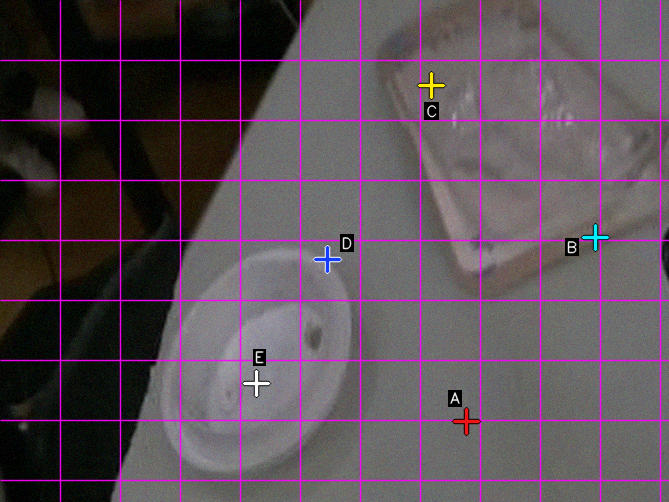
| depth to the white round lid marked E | 28.7 cm |
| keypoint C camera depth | 37.3 cm |
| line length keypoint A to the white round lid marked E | 10.2 cm |
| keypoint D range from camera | 31.9 cm |
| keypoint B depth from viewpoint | 27.5 cm |
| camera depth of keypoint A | 24.5 cm |
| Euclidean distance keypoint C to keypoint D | 12.0 cm |
